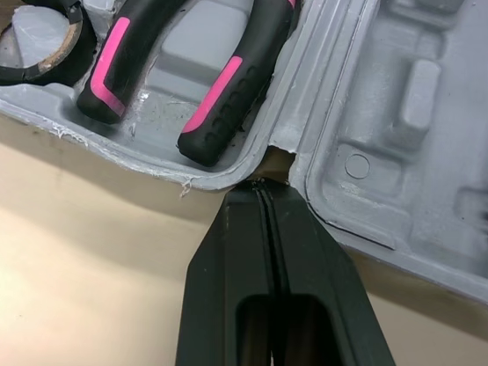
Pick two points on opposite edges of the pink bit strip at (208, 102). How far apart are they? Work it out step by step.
True span: about 2.7 cm
Edge pixels: (188, 132), (239, 57)
Span in the image = sqrt((239 - 188)^2 + (132 - 57)^2) = 91 px
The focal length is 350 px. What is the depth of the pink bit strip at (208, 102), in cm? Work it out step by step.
Depth = focal length * true span / span in the image = 350 * 2.7 / 91 = 10.4 cm
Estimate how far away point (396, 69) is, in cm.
11.1
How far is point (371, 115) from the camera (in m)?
0.106
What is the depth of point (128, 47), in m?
0.107
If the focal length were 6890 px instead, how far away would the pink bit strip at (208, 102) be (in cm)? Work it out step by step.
Depth = focal length * true span / span in the image = 6890 * 2.7 / 91 = 204.4 cm
